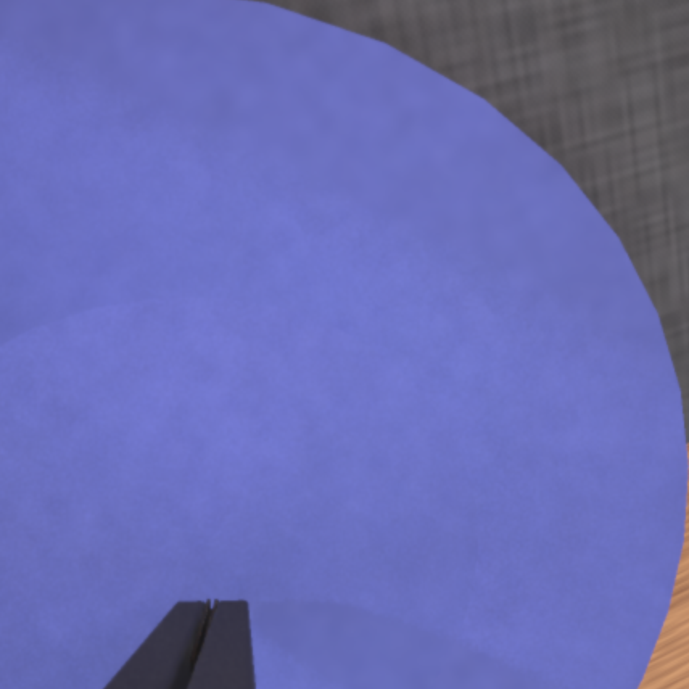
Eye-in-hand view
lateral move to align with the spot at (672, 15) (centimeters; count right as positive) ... +10.0
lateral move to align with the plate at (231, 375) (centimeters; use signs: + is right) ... +0.4
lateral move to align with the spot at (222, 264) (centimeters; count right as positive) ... +0.4
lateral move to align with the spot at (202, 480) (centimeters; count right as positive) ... -0.3
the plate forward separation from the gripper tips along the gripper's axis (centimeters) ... 1.3
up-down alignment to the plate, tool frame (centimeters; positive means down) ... -4.7
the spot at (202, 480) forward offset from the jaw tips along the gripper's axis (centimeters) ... 1.1
